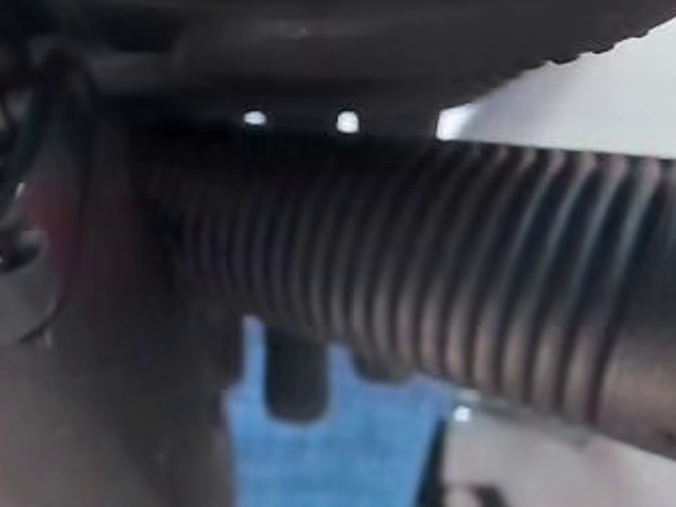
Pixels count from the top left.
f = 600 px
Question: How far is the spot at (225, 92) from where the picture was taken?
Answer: ~6.7 centimeters

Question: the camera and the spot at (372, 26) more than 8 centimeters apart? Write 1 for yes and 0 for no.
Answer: 0

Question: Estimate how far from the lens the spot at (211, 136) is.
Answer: ~7.3 centimeters

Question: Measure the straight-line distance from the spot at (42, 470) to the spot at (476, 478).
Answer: ~88.7 centimeters

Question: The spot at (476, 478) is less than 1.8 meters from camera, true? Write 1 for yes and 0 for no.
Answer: 1

